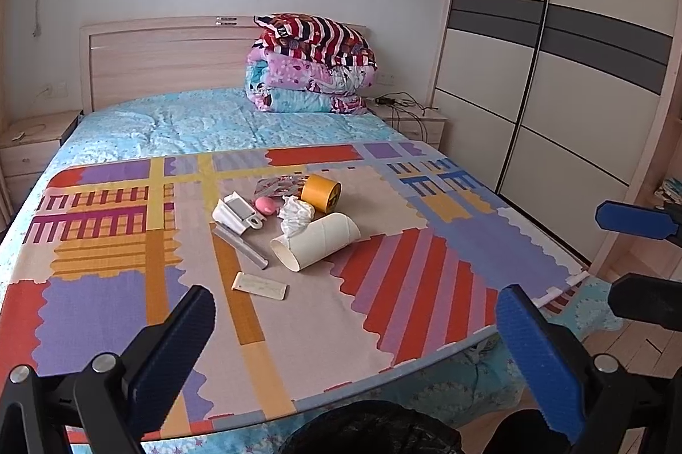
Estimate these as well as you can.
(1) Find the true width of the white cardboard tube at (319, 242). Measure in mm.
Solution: I'd put it at 44 mm.
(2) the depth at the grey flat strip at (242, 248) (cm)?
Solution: Around 40.3 cm.
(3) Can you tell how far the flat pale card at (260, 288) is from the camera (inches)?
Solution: It's about 14.0 in away.
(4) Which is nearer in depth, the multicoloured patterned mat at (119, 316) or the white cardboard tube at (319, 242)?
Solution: The nearer one is the multicoloured patterned mat.
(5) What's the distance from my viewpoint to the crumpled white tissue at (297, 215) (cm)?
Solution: That's 45.6 cm.
